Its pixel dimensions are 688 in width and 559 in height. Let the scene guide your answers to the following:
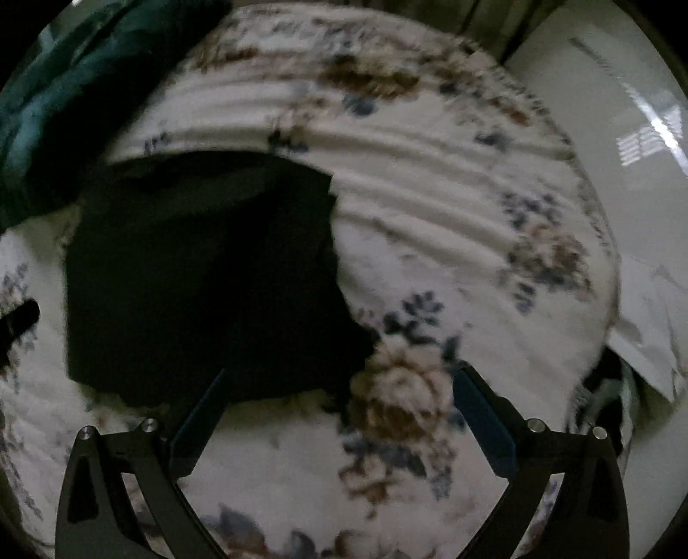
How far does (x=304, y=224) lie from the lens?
9.16 inches

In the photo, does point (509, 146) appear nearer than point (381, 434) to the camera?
No

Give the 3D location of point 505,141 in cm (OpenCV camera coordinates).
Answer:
(28.9, -26.9, 34.5)

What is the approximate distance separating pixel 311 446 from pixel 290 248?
0.17 m

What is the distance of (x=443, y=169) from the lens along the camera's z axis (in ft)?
0.97

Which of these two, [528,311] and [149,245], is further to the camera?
[528,311]

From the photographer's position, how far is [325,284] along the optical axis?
229 mm

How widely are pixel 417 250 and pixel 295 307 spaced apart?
13.7cm

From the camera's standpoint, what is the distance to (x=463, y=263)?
267 mm

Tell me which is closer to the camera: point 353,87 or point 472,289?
point 472,289

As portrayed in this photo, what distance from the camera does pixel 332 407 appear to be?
0.706 feet

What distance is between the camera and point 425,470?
207 millimetres

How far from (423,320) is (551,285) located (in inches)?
8.61

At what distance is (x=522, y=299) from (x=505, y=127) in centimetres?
35.3

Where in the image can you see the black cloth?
(202,280)

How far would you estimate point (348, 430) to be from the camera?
0.21 metres

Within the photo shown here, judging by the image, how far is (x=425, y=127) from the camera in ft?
1.02

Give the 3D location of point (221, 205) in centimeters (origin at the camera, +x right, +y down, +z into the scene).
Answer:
(-10.9, -7.8, 21.1)
